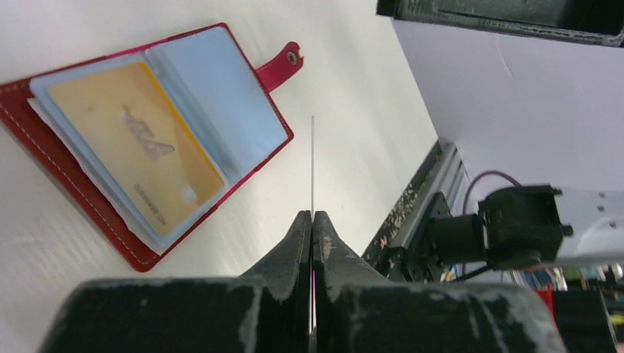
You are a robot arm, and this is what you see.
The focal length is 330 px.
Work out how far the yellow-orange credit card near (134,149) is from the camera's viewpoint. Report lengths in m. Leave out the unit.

0.171

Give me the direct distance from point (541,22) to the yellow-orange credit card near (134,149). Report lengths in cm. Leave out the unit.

19.0

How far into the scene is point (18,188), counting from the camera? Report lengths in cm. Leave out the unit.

14.0

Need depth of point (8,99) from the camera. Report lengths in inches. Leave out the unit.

5.7

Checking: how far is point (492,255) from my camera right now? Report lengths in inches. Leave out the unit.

14.6

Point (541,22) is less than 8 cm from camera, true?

no

